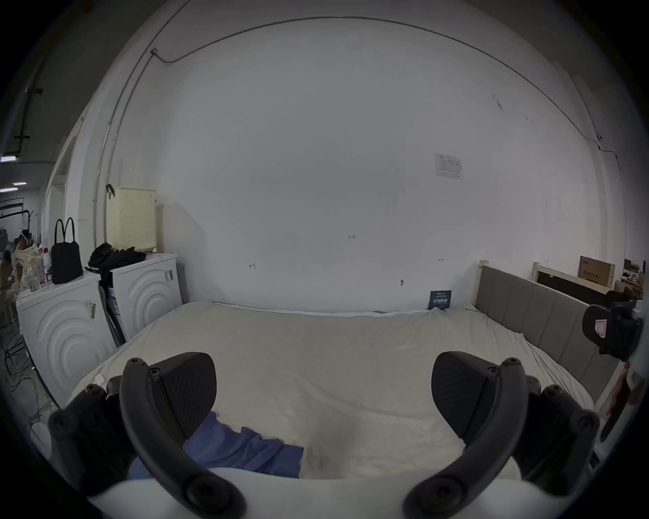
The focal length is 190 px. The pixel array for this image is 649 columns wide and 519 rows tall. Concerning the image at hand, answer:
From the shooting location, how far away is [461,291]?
1.147 meters

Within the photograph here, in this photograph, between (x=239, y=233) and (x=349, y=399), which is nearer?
(x=349, y=399)

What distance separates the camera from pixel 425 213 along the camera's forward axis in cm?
108.9

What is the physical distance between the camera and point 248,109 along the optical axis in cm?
104.0

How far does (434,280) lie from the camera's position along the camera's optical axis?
3.782ft

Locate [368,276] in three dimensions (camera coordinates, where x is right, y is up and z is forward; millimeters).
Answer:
(272, -104, 1176)

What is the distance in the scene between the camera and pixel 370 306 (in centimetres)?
120.5

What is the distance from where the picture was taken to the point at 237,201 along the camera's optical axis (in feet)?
3.794

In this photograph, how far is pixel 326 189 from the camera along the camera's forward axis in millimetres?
1111

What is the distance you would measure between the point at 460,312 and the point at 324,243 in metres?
0.985

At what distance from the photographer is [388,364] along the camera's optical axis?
0.644 metres

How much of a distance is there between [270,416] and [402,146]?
146.9cm

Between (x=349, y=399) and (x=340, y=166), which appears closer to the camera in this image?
(x=349, y=399)

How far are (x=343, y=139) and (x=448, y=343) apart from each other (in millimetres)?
1278

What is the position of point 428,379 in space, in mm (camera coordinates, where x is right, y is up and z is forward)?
(365, -422, 529)

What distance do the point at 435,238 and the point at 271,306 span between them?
1.176m

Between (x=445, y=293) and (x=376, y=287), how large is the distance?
0.519 meters

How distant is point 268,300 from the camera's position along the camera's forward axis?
1.244 metres

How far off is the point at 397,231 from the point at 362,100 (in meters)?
0.934

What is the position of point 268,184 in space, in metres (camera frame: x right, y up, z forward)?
(-0.356, 0.482, 1.128)

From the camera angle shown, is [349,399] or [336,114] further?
[336,114]
